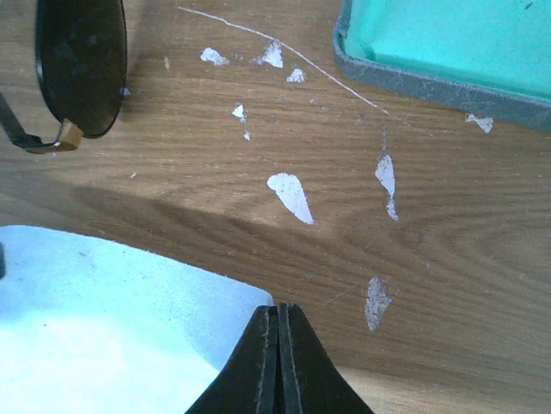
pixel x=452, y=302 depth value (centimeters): 11.3
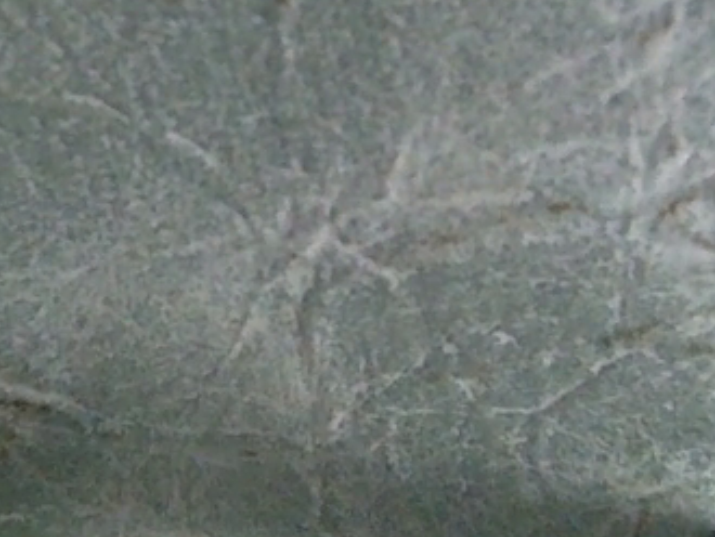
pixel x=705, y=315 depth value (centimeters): 6.2
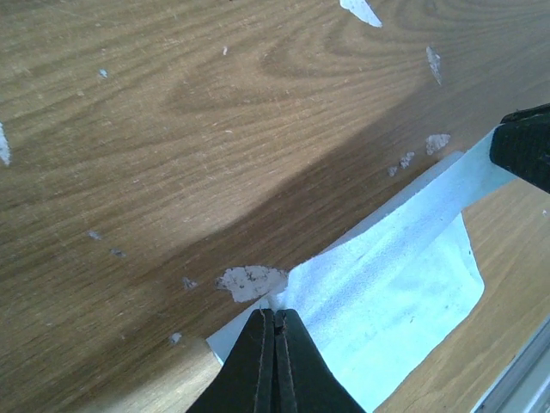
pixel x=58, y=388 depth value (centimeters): 9.4
